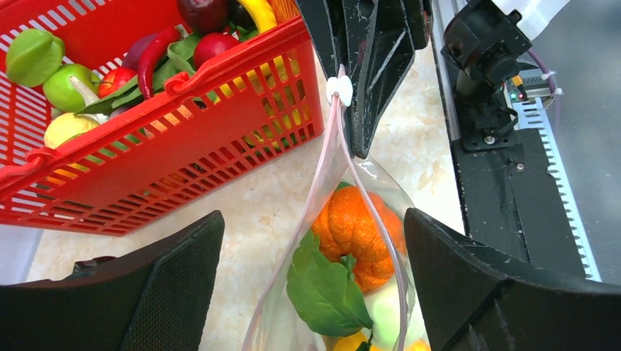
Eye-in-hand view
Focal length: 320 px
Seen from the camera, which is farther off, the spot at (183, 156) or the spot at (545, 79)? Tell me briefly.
My answer is the spot at (545, 79).

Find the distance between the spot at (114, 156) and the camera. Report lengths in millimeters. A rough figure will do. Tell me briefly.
That's 339 mm.

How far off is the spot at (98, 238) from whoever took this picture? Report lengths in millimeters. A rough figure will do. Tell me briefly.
Depth: 533 mm.

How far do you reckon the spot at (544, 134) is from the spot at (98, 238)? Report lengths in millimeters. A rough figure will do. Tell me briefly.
Somewhere around 711 mm.

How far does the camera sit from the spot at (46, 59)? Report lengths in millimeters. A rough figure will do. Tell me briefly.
Its depth is about 458 mm.

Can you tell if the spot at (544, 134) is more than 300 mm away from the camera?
Yes.

